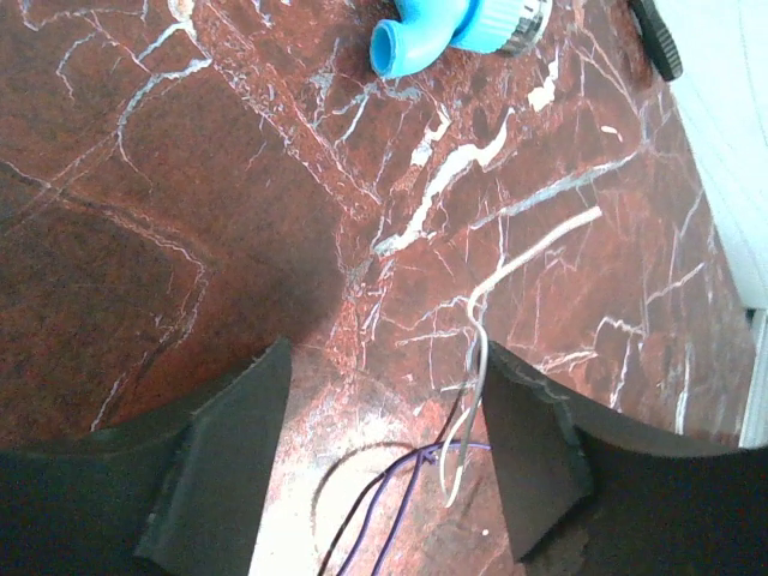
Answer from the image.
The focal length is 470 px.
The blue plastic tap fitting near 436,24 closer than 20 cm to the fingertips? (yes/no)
yes
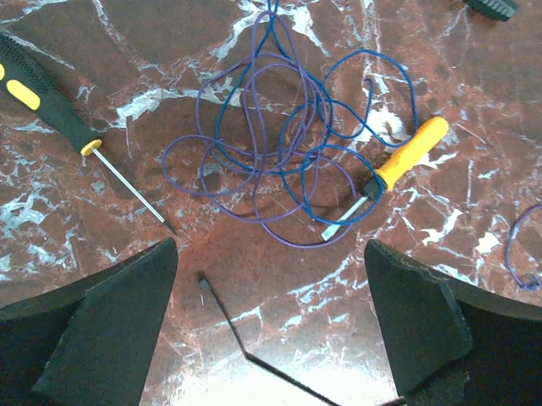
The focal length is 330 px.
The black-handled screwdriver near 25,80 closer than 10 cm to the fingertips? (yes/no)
no
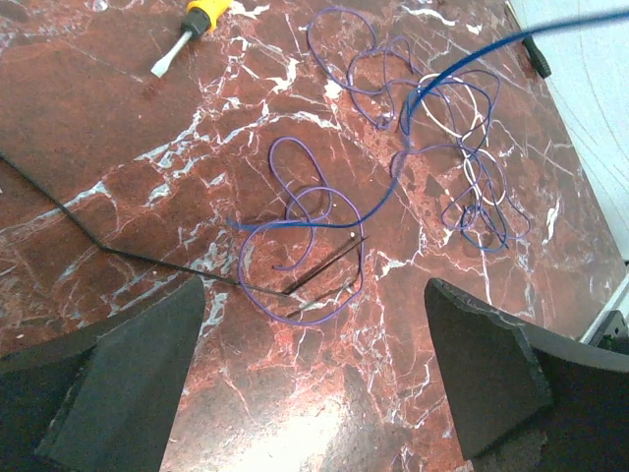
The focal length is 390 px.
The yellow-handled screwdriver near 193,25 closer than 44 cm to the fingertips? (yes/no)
yes
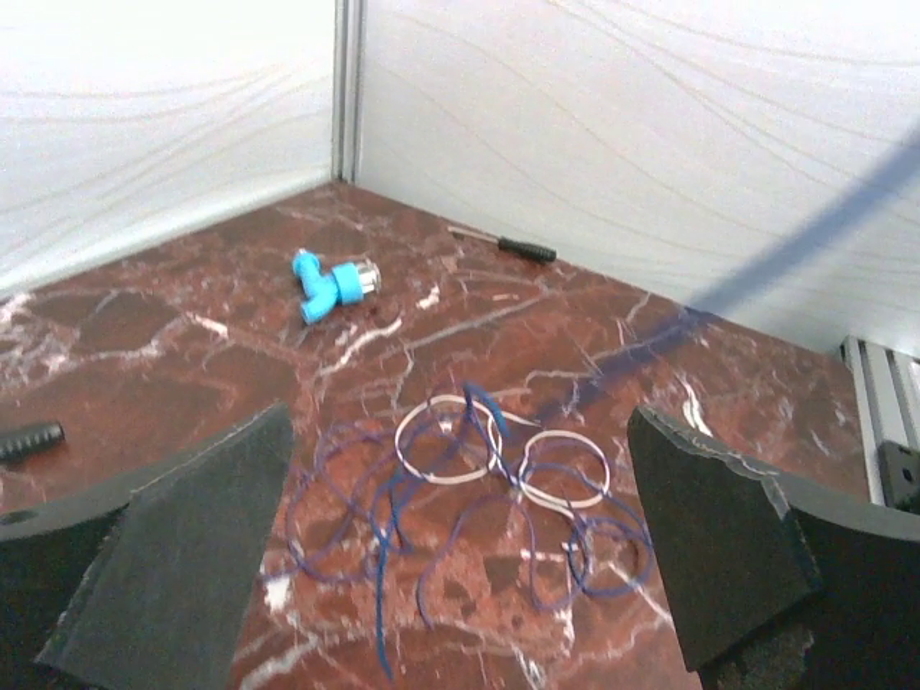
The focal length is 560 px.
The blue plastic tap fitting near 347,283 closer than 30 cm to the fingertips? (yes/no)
no
